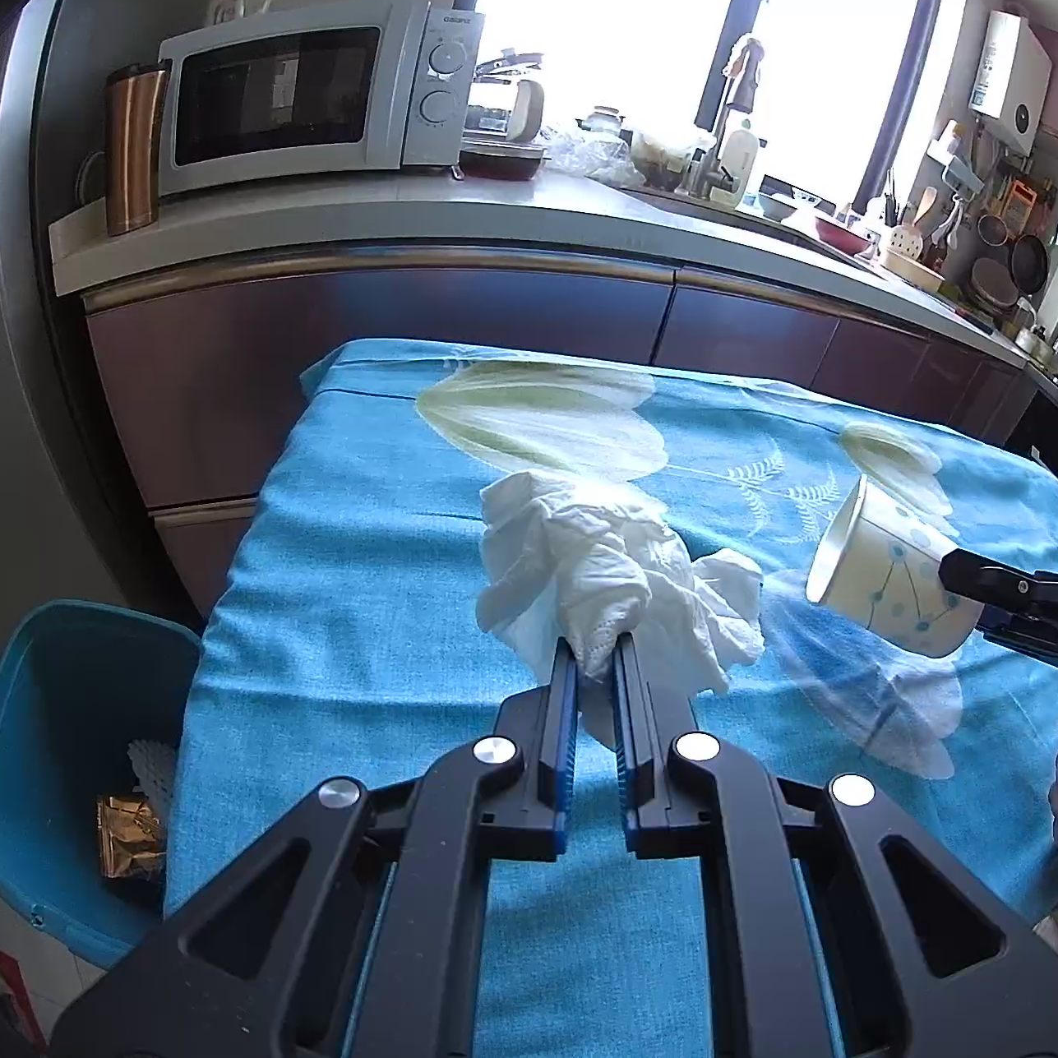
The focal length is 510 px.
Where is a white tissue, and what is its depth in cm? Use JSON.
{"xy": [583, 558], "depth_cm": 12.2}
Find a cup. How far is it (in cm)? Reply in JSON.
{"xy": [880, 558], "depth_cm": 18.5}
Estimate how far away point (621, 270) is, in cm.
54.3
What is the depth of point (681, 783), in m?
0.07
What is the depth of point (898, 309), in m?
0.74
